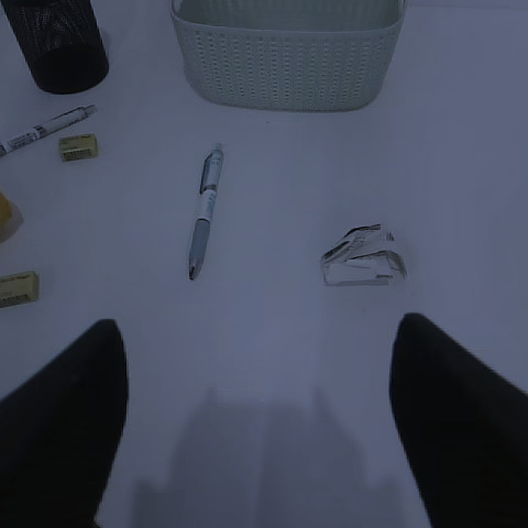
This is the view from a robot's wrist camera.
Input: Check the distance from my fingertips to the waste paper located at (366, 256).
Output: 293 millimetres, roughly.
